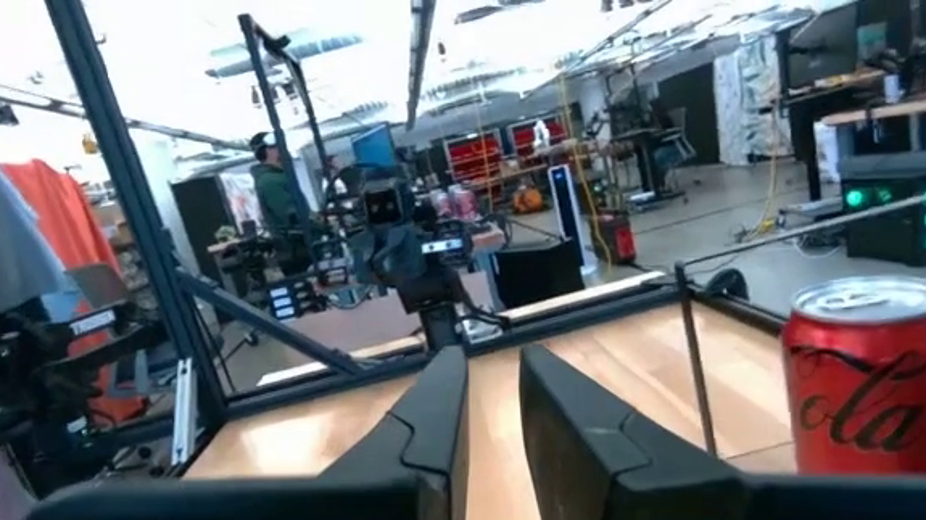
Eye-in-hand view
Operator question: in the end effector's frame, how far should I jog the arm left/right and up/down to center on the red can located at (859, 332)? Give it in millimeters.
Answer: right 154; down 31
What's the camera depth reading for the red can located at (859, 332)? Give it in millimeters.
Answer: 204
